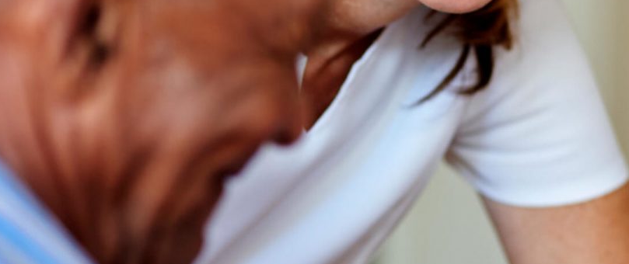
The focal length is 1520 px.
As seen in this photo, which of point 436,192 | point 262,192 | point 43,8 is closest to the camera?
point 43,8

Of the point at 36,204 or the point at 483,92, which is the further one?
the point at 483,92

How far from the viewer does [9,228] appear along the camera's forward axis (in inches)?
23.5

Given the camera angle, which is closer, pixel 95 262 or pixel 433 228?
pixel 95 262

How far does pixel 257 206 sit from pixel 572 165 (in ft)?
1.07

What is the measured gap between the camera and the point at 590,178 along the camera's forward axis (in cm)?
150

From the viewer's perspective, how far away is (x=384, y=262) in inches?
131

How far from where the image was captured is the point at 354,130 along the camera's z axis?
56.8 inches

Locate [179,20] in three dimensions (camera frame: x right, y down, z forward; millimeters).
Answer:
(-51, -43, 588)

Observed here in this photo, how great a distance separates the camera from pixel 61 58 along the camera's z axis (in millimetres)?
590

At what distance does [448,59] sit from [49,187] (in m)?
0.89

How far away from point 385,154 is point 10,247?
883 mm

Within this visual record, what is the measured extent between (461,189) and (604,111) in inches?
60.2

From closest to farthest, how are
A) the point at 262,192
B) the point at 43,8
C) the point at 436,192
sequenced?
the point at 43,8, the point at 262,192, the point at 436,192

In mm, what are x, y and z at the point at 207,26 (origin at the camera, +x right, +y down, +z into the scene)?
(-41, -41, 592)

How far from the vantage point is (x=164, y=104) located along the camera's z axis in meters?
0.60

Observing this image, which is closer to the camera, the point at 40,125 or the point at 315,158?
the point at 40,125

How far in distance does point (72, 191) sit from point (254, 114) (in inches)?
3.1

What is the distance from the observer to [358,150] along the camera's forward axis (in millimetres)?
1455

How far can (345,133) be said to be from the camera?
4.69ft

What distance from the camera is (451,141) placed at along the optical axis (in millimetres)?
1549

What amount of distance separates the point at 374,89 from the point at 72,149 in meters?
0.84

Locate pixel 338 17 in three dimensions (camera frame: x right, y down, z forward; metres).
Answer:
(0.02, -0.10, 1.37)
